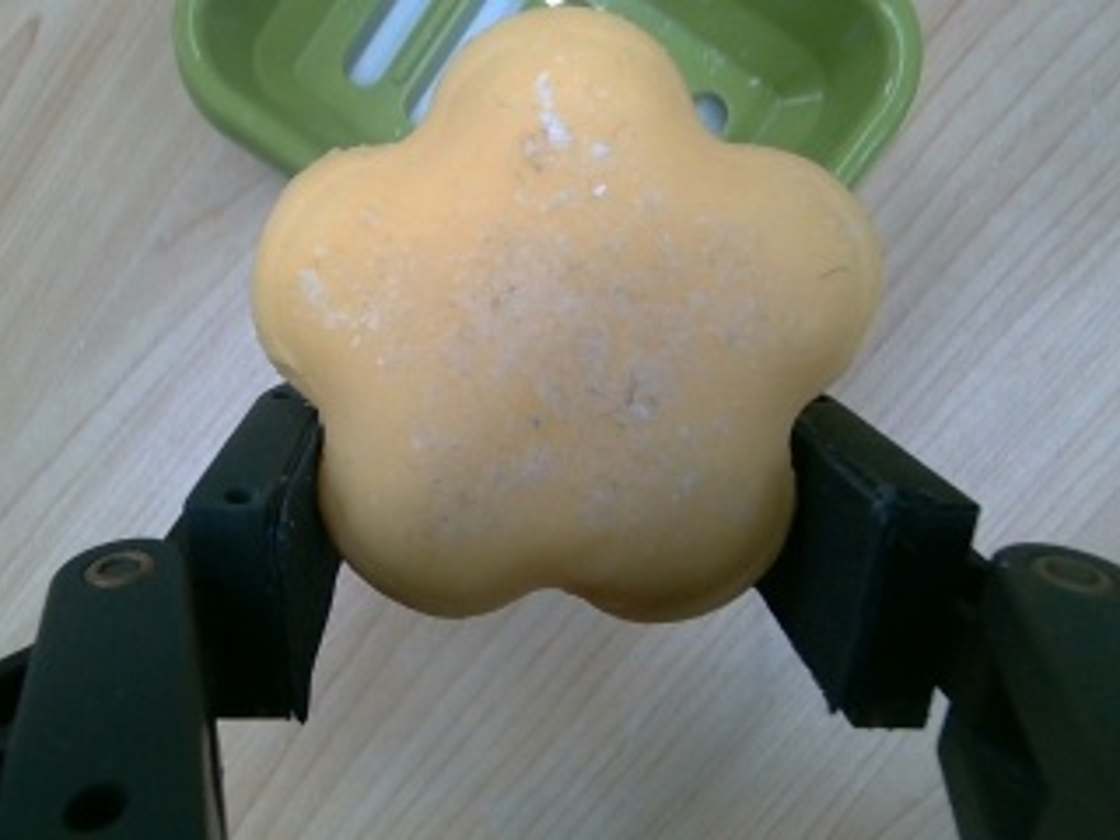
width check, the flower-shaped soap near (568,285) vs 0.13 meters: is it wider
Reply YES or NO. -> NO.
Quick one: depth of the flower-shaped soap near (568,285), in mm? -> 76 millimeters.
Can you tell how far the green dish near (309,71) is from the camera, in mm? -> 171 millimeters.
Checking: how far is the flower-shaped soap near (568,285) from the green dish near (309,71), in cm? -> 12.4 centimeters.
